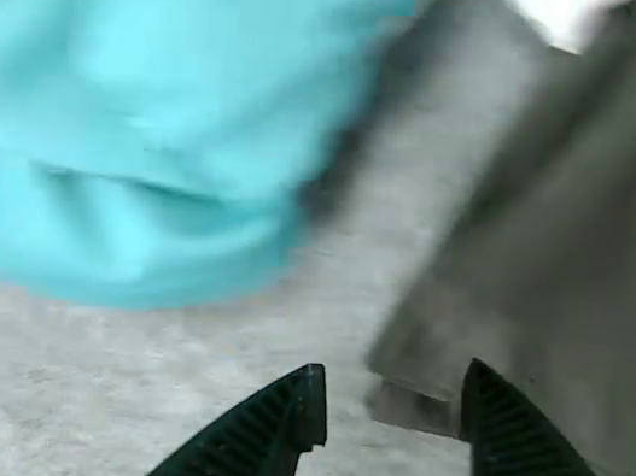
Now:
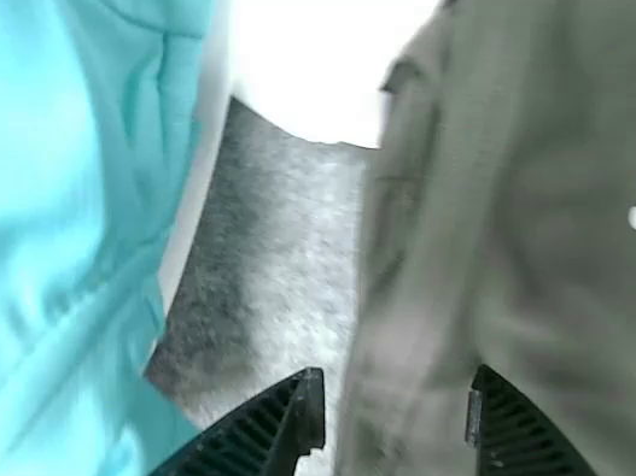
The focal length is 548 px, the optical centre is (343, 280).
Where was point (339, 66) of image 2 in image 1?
out of view
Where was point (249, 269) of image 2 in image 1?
[386, 113]
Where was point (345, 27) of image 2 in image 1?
out of view
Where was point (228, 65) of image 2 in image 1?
out of view
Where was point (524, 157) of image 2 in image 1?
out of view
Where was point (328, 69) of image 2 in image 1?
out of view
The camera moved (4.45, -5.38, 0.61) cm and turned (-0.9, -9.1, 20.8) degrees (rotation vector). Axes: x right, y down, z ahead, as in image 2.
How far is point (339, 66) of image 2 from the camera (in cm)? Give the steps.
Same point in image 1: out of view, so can't triangulate
Depth ≈ 12.9 cm
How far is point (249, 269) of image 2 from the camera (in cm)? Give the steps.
Same point in image 1: (386, 113)
Lens distortion: small
Without the rotation = (386, 113) rotated by (0.9, 9.1, -20.8) degrees = (408, 81)
Disparity in y = 81 - 269 = -188 px
Pixels from centre = 81 - 280 = -199 px
Depth = (focal length * move down - pixels from centre * move ahead) / disparity = (548 * (-5.38) - (-199) * 0.61) / (-188) = (-2948.24 - (-121.39)) / (-188) = -2826.85 / (-188) = 15.0 cm
